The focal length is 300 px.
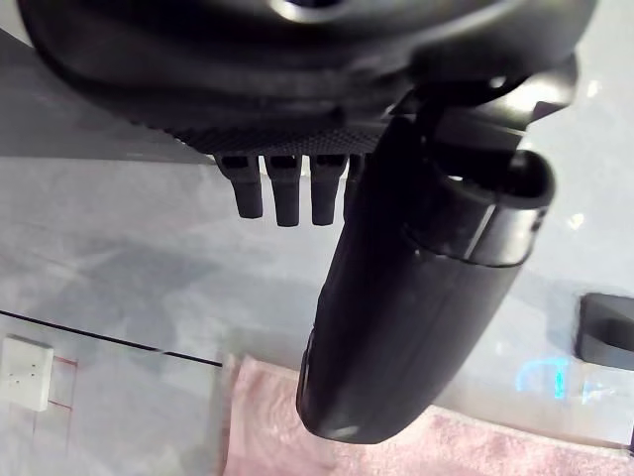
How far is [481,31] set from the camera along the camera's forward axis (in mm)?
40

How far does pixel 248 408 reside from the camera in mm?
284

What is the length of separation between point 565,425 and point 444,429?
0.122 metres

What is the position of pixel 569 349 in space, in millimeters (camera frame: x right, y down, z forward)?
(218, 93, 278)

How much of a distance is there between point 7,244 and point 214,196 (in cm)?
37.2

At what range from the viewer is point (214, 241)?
37.8 centimetres

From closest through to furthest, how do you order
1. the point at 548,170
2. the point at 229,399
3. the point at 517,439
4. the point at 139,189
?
the point at 548,170, the point at 517,439, the point at 229,399, the point at 139,189

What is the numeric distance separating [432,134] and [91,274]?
51.2 centimetres

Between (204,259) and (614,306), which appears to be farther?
(204,259)

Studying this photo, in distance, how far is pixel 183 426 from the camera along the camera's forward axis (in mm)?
368

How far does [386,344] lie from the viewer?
0.062 meters

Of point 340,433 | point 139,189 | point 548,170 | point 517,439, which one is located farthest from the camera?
point 139,189

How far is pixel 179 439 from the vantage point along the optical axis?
367 mm

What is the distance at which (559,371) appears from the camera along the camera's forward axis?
279mm

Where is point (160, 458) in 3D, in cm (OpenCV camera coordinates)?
(-21.1, 25.8, 37.1)

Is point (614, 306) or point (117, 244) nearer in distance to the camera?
point (614, 306)

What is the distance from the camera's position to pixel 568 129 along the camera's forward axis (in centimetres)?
29.6

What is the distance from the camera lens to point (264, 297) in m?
0.356

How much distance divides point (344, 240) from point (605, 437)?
1.175 ft

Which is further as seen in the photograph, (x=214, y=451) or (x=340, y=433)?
(x=214, y=451)

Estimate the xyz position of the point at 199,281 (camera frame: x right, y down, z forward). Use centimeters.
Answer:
(-16.7, 4.0, 37.9)

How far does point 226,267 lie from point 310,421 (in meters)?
0.312

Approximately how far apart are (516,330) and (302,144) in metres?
0.302
